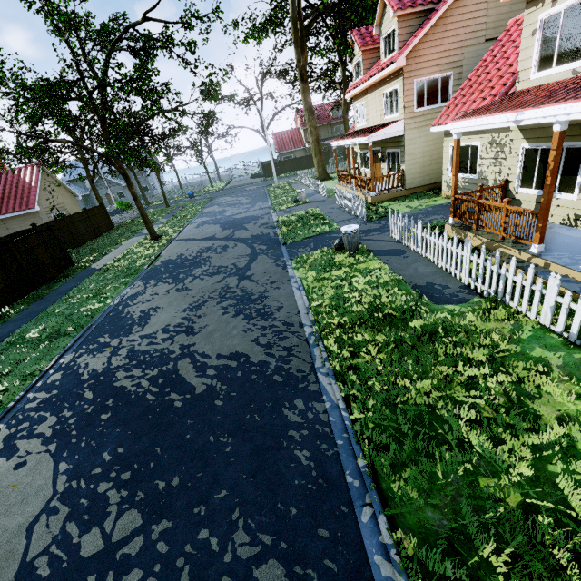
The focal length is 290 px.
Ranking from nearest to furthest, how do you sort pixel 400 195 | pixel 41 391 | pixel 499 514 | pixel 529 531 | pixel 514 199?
pixel 529 531
pixel 499 514
pixel 41 391
pixel 514 199
pixel 400 195

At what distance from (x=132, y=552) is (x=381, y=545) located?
294 centimetres

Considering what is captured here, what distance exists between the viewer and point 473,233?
875 cm

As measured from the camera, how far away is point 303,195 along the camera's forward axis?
21062 mm

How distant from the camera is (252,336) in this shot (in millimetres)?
7188

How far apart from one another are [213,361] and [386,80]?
57.4ft

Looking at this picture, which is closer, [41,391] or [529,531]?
[529,531]

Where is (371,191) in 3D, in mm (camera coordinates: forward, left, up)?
(16719, -4676, 5721)

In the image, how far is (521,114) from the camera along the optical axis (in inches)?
249

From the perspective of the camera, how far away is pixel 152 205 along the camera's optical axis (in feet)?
148

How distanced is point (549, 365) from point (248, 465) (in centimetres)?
489

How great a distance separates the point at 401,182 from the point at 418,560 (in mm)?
16908

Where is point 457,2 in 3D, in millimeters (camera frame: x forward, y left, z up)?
(13180, -7599, 13077)

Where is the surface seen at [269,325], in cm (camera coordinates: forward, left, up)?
(749, 55, -90)

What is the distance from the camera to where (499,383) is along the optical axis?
4.64m

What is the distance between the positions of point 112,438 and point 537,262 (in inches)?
380

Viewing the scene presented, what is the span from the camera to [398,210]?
561 inches

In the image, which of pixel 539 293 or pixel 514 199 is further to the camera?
pixel 514 199

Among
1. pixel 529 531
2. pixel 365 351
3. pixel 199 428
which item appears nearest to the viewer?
pixel 529 531

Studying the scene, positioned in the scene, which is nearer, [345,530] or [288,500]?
[345,530]

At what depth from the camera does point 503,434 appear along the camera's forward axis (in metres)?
3.78

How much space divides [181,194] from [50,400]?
4940 centimetres

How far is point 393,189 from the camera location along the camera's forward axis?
1706 centimetres
